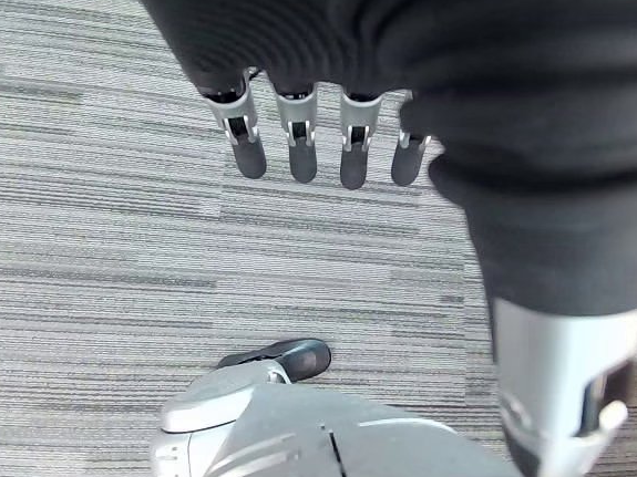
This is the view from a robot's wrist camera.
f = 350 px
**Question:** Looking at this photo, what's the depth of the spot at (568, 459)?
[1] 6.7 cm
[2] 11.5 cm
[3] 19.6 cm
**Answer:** 1

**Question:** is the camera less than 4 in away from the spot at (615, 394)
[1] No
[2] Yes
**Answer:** 2

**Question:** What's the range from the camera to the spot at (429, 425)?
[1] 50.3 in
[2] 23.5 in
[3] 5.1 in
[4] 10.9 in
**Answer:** 3

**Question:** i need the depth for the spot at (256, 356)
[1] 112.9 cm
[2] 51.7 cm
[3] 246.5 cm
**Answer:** 2

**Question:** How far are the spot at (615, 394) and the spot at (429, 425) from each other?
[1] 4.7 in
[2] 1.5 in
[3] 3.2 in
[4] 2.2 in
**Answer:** 3

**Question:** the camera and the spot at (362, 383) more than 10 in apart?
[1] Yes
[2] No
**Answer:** 1

